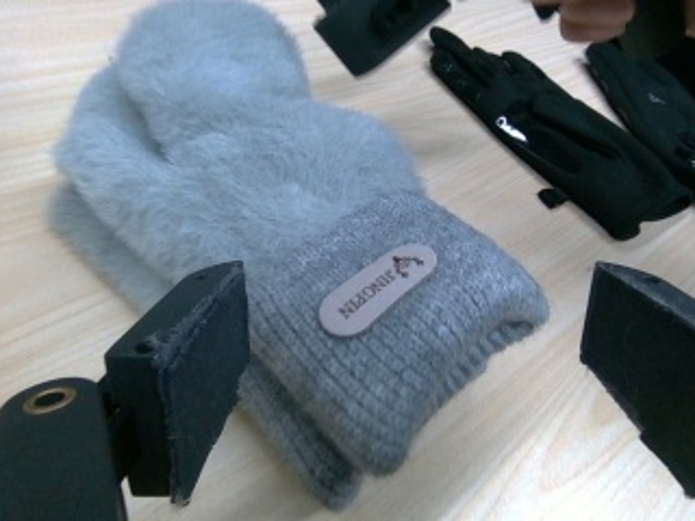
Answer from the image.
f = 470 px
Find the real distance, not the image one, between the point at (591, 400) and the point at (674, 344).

14.8 centimeters

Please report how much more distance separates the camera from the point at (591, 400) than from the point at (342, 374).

7.0 centimeters

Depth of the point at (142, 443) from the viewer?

6.9 centimeters

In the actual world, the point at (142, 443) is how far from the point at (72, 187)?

17.7 centimeters

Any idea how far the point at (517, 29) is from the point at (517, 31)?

0.4 centimeters

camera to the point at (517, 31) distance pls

42.7 centimeters

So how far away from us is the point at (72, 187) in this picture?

21.0 centimeters

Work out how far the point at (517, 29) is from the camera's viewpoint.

42.9 centimeters

